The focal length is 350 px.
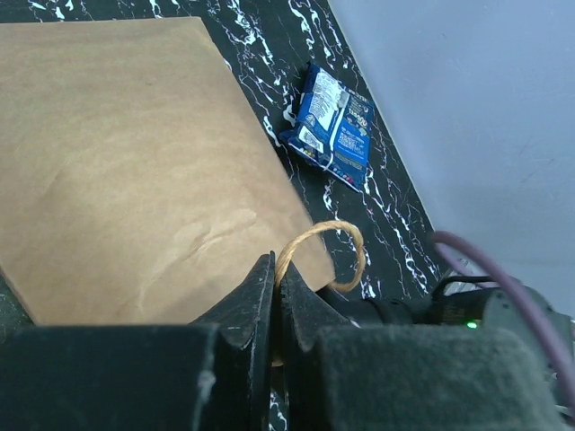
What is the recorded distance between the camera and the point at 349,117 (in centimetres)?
59.2

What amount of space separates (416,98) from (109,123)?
2.040 ft

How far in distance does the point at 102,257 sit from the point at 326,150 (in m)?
0.388

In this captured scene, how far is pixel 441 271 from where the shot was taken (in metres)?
0.733

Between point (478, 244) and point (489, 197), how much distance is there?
0.113 metres

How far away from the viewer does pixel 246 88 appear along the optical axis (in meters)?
0.535

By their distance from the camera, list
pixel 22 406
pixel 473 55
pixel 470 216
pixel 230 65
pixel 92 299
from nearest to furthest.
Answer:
pixel 22 406 → pixel 92 299 → pixel 230 65 → pixel 473 55 → pixel 470 216

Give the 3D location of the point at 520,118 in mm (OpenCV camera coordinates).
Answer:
(406, -169, 590)

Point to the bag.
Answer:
[126, 153]

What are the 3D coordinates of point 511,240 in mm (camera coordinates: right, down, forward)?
(457, 44, 690)

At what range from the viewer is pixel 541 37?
1.747ft

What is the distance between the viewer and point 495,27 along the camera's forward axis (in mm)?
566

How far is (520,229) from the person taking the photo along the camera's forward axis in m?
0.669

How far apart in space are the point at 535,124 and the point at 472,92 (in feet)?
0.383

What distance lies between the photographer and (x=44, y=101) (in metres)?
0.238

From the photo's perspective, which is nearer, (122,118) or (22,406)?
(22,406)

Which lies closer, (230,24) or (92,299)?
(92,299)

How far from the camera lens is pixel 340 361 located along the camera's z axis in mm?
31
